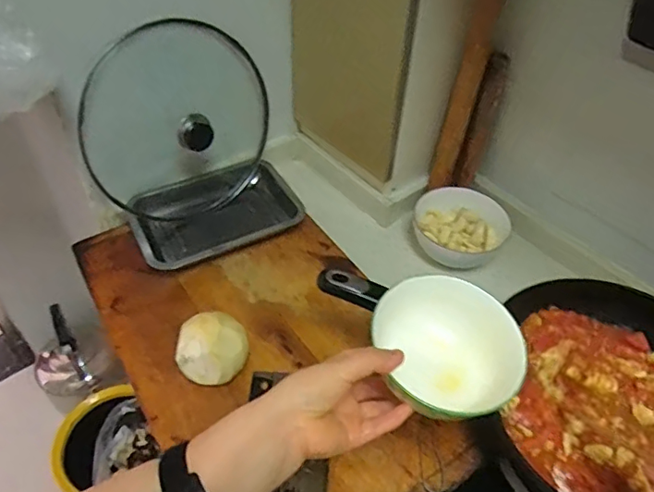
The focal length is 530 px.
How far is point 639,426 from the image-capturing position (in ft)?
1.984

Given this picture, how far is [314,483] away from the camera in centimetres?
59.4

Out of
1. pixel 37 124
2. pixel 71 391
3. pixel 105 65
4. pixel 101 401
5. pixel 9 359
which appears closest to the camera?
pixel 105 65

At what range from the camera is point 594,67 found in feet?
2.874

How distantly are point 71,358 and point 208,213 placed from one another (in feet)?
2.874

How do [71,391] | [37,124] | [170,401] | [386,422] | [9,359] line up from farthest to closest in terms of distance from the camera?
[9,359]
[71,391]
[37,124]
[170,401]
[386,422]

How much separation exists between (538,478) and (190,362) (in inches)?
16.52

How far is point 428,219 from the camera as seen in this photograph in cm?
88.7

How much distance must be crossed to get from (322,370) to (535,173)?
72.2 cm

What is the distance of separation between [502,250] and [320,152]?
382 millimetres

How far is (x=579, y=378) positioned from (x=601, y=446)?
0.087m

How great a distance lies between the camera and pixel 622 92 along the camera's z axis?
0.887m

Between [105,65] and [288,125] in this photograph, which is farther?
[288,125]

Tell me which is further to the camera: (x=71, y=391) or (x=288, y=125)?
(x=71, y=391)

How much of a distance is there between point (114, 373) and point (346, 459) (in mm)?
1119

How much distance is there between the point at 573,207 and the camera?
988 millimetres

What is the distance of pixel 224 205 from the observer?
0.938m

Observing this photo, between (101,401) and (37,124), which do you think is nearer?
(37,124)

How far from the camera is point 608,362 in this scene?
2.169ft

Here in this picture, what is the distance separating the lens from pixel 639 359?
660 millimetres

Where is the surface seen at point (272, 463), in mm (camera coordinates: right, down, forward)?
(-41, 161, 393)

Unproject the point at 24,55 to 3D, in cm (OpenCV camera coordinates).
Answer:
(-33.6, -21.1, 59.3)

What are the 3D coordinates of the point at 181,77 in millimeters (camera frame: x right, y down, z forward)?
(-240, -278, 879)
